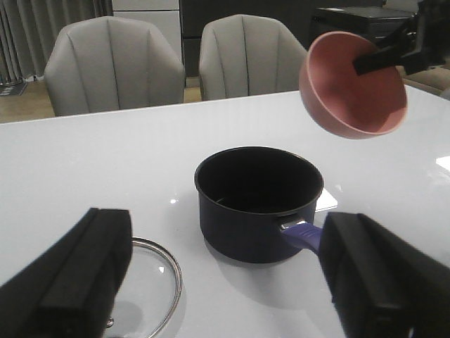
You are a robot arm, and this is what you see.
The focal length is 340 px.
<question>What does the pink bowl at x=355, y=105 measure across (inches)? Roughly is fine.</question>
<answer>5 in</answer>
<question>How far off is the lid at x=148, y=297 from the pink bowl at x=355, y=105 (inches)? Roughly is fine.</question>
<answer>13 in</answer>
